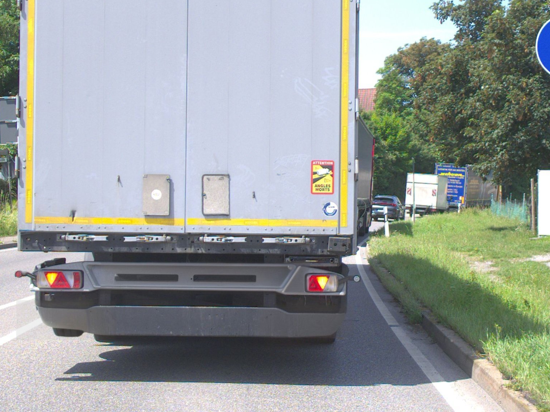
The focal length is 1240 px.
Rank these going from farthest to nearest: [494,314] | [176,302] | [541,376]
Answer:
[494,314], [176,302], [541,376]

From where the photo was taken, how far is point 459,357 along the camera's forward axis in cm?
1103

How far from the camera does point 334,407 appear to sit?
8.90 m

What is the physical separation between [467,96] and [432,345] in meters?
32.8

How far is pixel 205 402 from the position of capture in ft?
28.6

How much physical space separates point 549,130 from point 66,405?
95.2 ft

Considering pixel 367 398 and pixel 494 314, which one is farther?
pixel 494 314

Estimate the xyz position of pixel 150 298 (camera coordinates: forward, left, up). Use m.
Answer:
(9.42, 0.95, -0.70)

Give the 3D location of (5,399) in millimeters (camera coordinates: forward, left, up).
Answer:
(8762, 1916, -1368)

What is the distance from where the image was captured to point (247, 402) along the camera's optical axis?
872cm

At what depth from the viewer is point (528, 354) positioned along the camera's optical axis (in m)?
9.27

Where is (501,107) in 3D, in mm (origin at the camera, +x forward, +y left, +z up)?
(37500, -6851, 2972)

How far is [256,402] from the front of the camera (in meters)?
8.75

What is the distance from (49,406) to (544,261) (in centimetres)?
1845

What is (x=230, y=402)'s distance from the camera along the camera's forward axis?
873 centimetres

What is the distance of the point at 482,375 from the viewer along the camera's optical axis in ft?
32.0

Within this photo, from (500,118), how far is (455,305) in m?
23.0

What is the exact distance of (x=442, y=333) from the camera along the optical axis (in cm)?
1246

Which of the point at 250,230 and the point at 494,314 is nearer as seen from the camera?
the point at 250,230

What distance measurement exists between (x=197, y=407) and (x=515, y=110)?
28785 mm

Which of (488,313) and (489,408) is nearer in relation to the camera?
(489,408)

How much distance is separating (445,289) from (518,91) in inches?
877

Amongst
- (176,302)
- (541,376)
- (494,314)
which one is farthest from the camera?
(494,314)
